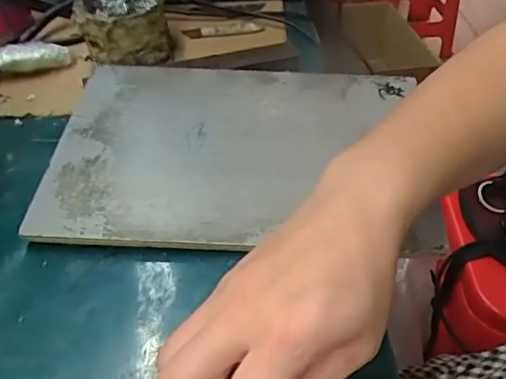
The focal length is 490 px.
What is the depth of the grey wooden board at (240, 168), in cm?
39.6
